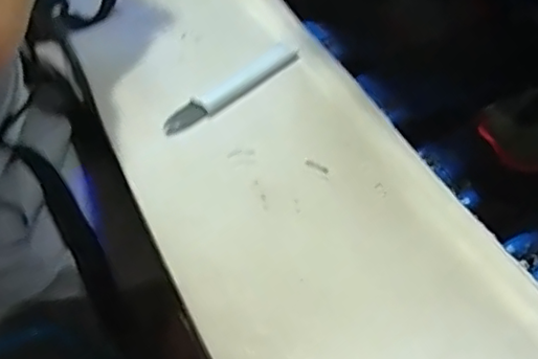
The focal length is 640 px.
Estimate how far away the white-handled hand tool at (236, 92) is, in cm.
65.1
